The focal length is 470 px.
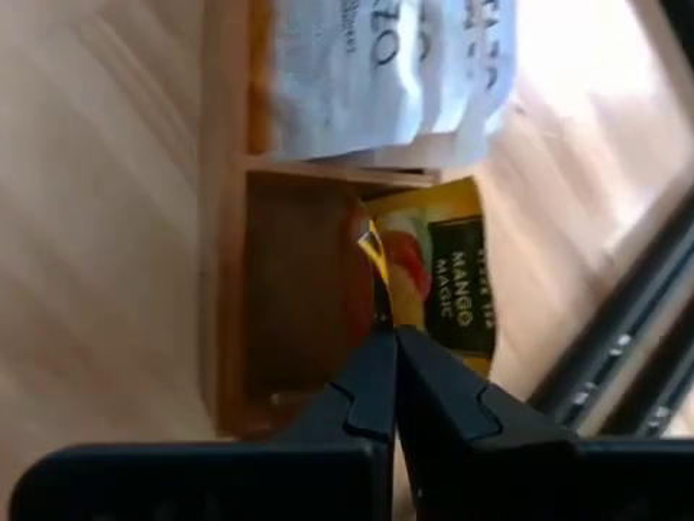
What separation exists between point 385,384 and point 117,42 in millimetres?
166

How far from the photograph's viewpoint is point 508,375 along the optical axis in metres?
0.25

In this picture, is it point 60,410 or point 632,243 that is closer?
point 60,410

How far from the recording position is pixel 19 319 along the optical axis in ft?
0.53

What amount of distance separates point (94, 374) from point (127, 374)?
11 mm

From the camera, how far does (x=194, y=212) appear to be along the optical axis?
18.4 cm

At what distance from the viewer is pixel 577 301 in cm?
26.9

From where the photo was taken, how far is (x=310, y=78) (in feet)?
0.49

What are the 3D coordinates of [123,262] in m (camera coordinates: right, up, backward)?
(-0.082, -0.001, -0.174)

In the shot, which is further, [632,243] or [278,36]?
[632,243]

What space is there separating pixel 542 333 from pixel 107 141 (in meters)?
0.23

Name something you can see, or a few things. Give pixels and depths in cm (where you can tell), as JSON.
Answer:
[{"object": "yellow mango sachet", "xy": [441, 282]}, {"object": "box", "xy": [297, 290], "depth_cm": 19.5}]

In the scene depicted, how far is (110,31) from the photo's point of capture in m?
0.17

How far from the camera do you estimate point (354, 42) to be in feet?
0.47

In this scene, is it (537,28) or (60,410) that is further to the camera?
(537,28)

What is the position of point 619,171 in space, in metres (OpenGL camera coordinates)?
(0.168, 0.055, -0.286)

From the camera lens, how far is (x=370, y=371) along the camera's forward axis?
0.08m

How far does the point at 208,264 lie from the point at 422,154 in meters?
0.09
